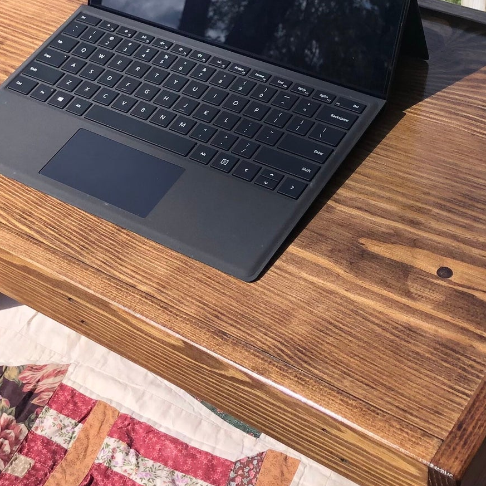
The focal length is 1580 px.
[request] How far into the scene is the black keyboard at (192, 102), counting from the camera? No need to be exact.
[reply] 131 centimetres, roughly.
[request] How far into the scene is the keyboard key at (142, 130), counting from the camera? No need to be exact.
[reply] 130 centimetres, roughly.
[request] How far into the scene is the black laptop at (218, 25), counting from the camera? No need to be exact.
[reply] 135 centimetres, roughly.
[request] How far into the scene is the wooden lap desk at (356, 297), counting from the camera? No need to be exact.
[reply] 117 centimetres, roughly.
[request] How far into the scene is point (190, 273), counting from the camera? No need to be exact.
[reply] 120 centimetres, roughly.
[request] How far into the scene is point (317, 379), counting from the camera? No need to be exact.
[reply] 112 centimetres, roughly.
